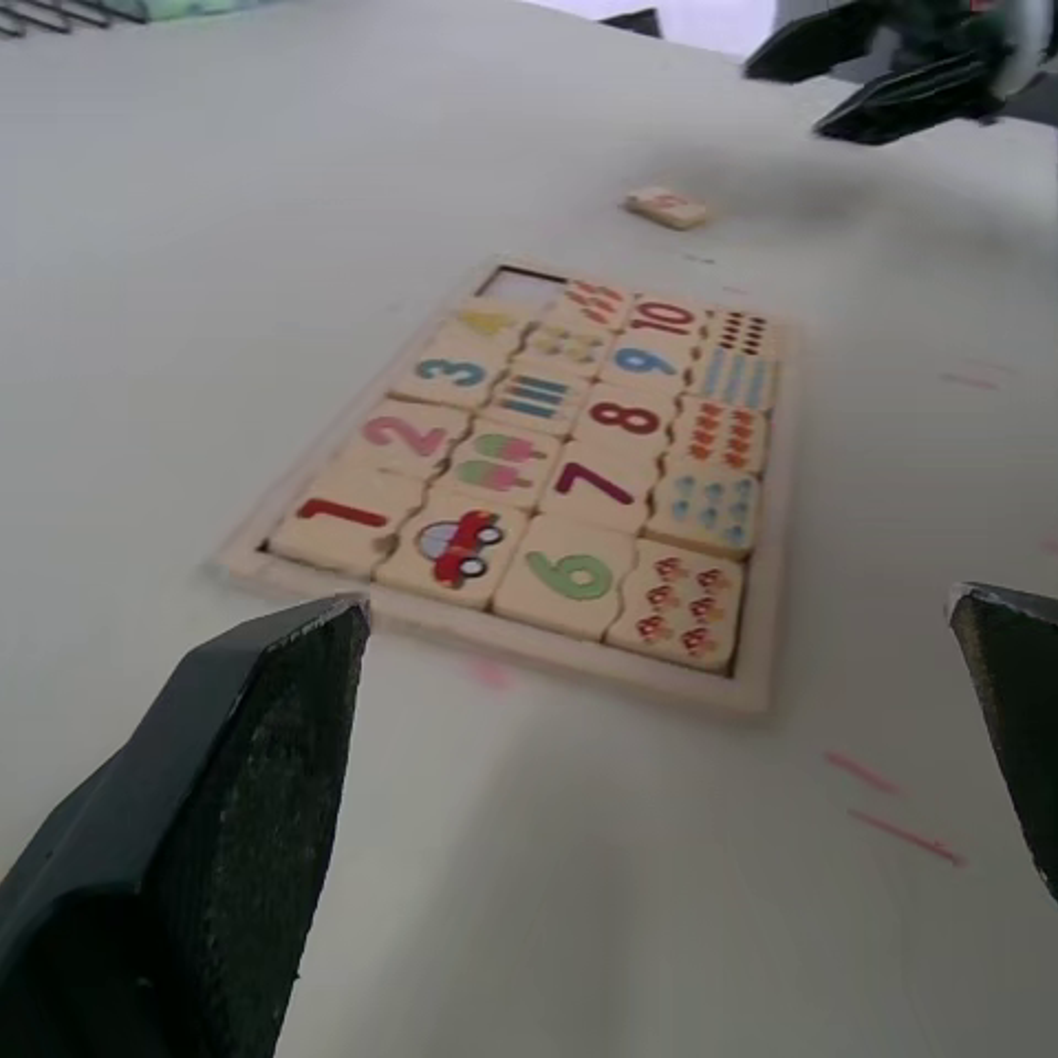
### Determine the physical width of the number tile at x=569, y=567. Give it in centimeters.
2.6 cm

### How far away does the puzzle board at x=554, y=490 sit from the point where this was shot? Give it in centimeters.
23.0 cm

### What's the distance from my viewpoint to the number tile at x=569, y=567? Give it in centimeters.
20.8 cm

